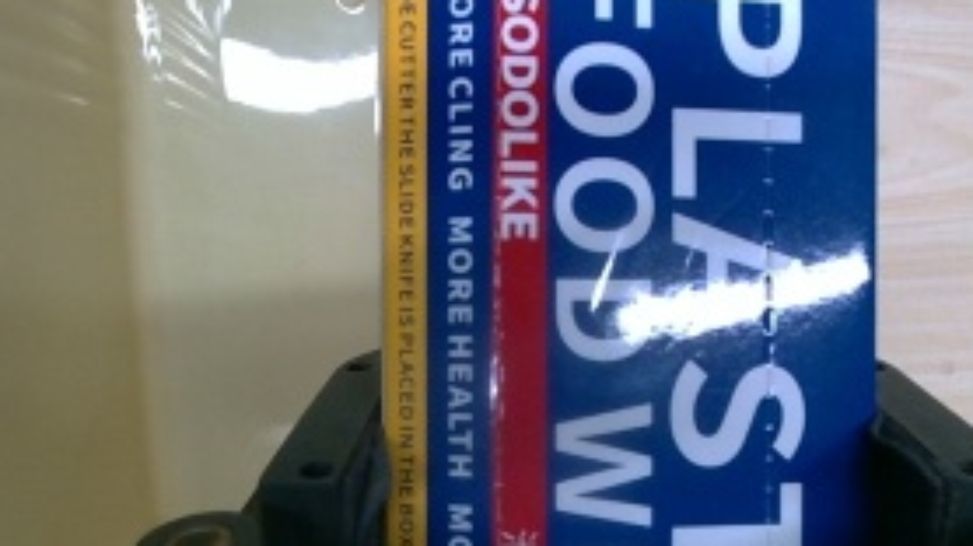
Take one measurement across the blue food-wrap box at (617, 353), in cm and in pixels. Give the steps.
Actual size ≈ 5.3 cm
Endpoints: (386, 353), (873, 353)
Apparent size = 873 − 386 = 487 px
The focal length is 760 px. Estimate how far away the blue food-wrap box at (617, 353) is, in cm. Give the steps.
Depth = focal length × actual size ÷ apparent size = 760 × 5.3 ÷ 487 = 8.3 cm
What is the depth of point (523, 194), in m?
0.080
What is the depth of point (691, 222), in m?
0.082
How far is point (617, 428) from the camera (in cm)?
8.1
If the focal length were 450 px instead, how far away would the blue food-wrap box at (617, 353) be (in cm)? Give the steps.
Depth = focal length × actual size ÷ apparent size = 450 × 5.3 ÷ 487 = 4.9 cm
